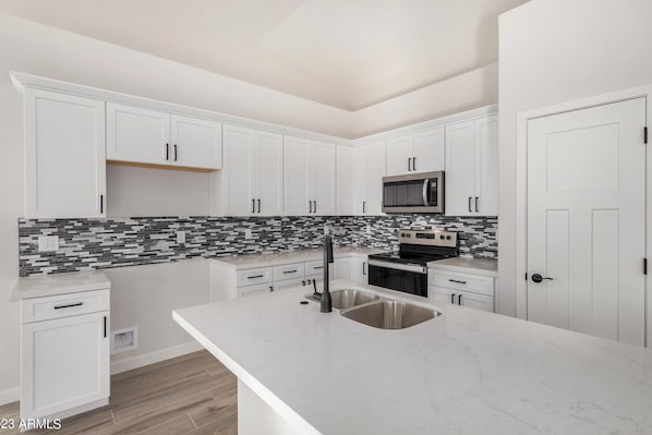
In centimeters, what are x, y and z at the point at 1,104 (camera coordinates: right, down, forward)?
(-248, -87, 264)

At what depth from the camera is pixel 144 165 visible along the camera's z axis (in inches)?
122

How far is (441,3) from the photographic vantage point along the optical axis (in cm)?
289

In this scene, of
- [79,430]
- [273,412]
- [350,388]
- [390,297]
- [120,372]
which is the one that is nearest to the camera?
[350,388]

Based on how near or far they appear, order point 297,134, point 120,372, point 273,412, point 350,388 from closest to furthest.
point 350,388 → point 273,412 → point 120,372 → point 297,134

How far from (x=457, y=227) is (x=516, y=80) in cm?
167

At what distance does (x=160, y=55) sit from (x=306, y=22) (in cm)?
150

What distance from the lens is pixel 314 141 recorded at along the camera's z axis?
4196 mm

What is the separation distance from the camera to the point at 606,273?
2.16m

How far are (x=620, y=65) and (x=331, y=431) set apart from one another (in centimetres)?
266

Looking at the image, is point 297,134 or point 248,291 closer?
point 248,291

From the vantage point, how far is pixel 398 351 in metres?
1.22

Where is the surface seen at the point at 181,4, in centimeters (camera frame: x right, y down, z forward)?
(-128, -189, 301)

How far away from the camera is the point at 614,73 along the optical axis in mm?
2087

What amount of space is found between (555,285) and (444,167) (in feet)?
5.18

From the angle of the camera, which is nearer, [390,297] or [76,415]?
[390,297]

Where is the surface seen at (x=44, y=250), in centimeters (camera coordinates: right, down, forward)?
(-228, 26, 280)

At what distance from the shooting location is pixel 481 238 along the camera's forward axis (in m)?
3.54

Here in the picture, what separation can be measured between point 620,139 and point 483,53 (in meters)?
1.92

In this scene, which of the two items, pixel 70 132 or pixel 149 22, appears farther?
pixel 149 22

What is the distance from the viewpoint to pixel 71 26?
292 cm

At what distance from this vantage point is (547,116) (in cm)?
239

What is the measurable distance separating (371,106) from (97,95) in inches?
130
